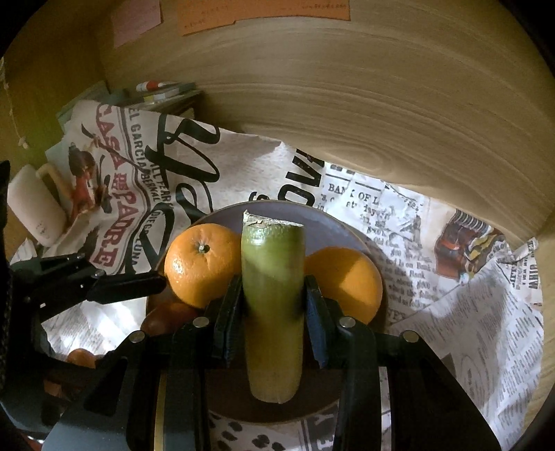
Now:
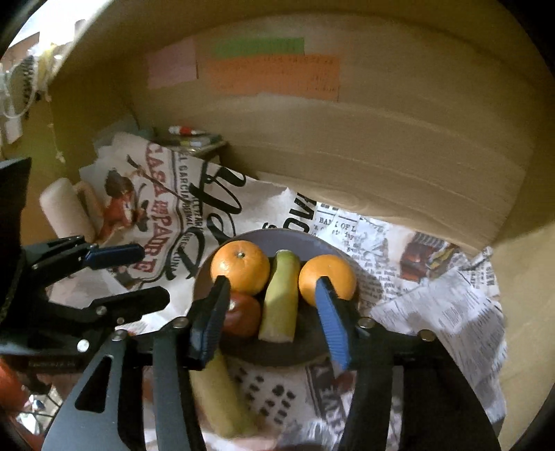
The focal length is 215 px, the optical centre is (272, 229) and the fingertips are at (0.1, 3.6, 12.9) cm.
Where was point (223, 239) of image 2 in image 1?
[196, 217]
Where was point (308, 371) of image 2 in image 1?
[303, 420]
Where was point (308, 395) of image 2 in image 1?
[301, 447]
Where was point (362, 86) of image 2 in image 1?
[383, 1]
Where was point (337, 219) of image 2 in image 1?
[354, 186]
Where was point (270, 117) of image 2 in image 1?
[254, 50]
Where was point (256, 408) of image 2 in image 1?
out of view
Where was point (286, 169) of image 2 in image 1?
[280, 117]
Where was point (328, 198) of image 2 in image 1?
[340, 157]
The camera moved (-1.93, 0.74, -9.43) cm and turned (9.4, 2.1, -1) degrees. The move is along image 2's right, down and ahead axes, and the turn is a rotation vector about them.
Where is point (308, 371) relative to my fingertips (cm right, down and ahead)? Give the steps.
In image 1: (303, 420)
Lens distortion: too large to triangulate
Estimated depth ≈ 17.7 cm
Right of the camera ≈ 3.6 cm
Down from the camera ≈ 14.0 cm
Offset = (right, down, depth) − fingertips = (3.6, 14.0, 17.7) − (0.1, 3.6, 12.9) = (3.5, 10.4, 4.8) cm
Between the fingers? no
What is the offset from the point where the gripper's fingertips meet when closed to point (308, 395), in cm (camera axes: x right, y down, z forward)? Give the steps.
In image 1: (301, 447)
Lens distortion: too large to triangulate
Estimated depth ≈ 15.9 cm
Right of the camera ≈ 3.5 cm
Down from the camera ≈ 16.0 cm
Offset = (right, down, depth) − fingertips = (3.5, 16.0, 15.9) − (0.1, 3.6, 12.9) = (3.4, 12.4, 3.0) cm
Between the fingers? no
